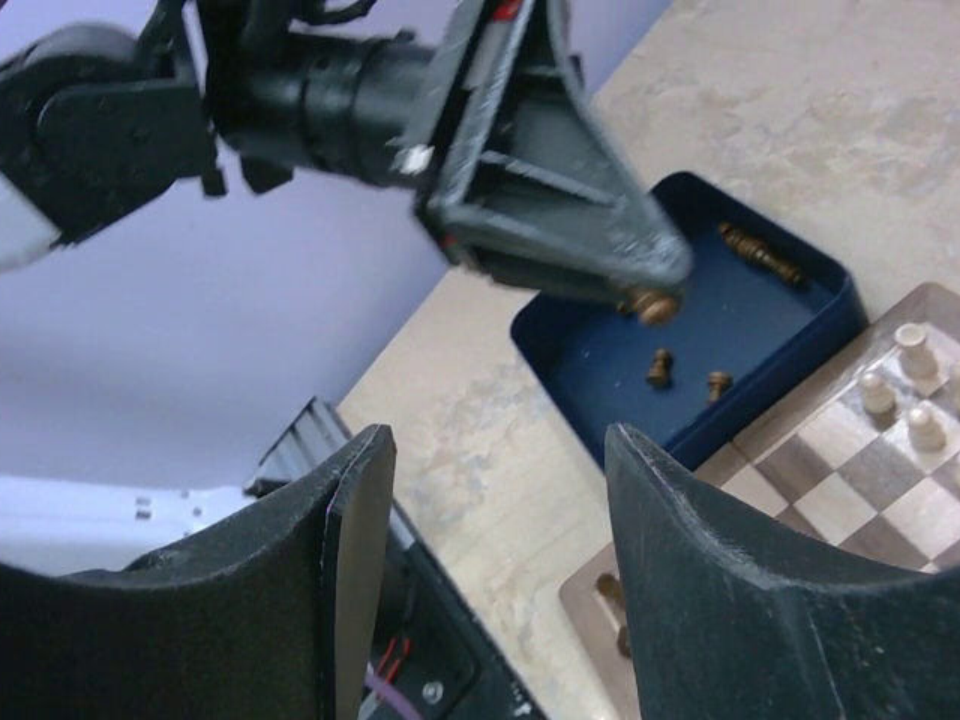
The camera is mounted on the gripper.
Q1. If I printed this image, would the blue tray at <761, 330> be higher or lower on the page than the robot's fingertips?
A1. higher

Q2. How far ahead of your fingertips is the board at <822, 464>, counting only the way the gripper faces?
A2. ~97 millimetres

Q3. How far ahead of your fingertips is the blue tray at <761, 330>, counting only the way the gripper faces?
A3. ~214 millimetres

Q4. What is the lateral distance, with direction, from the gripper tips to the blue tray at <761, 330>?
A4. right by 174 millimetres

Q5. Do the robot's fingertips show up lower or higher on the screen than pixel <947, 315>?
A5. lower

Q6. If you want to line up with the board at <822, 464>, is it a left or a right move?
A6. right

